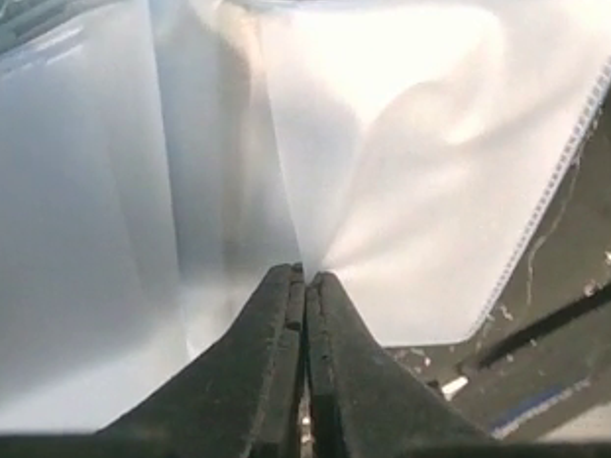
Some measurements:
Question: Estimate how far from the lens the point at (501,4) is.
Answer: The camera is 11.4 cm from the point at (501,4).

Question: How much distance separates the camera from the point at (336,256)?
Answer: 14.1 cm from the camera.

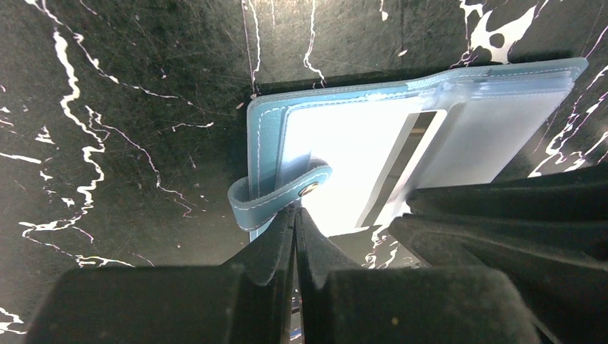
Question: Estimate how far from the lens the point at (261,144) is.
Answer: The camera is 11.0 cm from the point at (261,144).

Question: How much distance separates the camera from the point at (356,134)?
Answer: 12.0 cm from the camera.

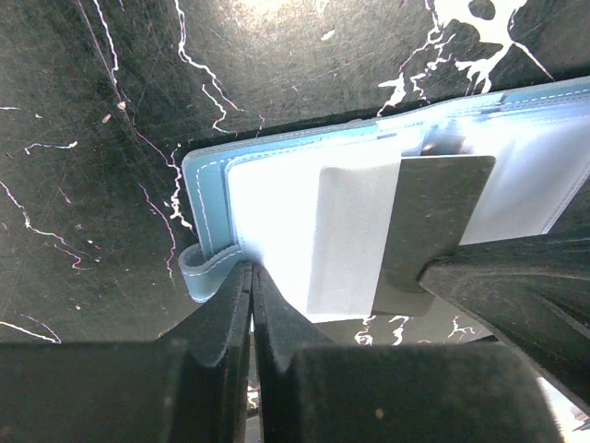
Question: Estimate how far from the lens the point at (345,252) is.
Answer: The camera is 15.0 cm from the point at (345,252).

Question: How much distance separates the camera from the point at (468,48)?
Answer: 11.7 cm from the camera.

